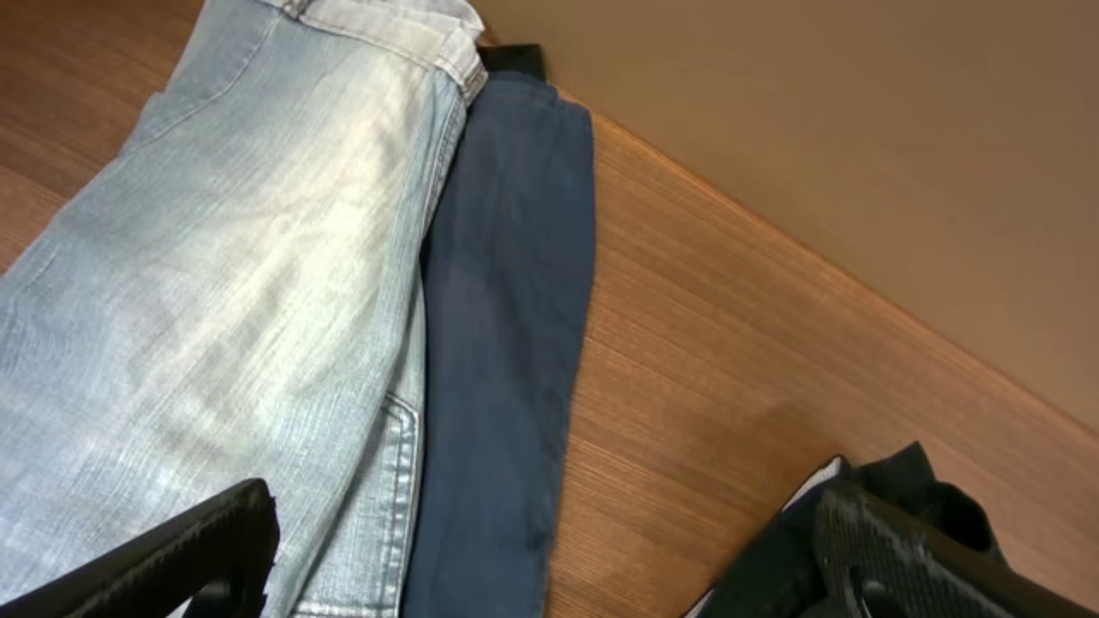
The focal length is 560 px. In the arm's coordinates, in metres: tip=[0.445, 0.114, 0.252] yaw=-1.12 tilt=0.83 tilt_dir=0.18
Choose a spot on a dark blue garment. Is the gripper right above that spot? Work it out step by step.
Dark blue garment: pixel (509, 246)
Spot straight below the gripper: (433, 503)
Offset right in the image ~ 0.037 m
Offset up in the image ~ 0.155 m
Image right, in the arm's axes = (cos(yaw), sin(yaw)) = (cos(-1.12), sin(-1.12)) = (0.436, -0.900)
Image up, in the arm's axes = (-sin(yaw), cos(yaw)) = (0.900, 0.436)
Move = offset right * image right + offset up * image up = 0.037 * (0.436, -0.900) + 0.155 * (0.900, 0.436) = (0.156, 0.034) m
Goal = tip + move = (0.445, 0.114) + (0.156, 0.034) = (0.601, 0.148) m
Distance to move = sqrt(0.156**2 + 0.034**2) = 0.160 m
Lined up (within 0.02 m)? 0.160 >= 0.02, so no
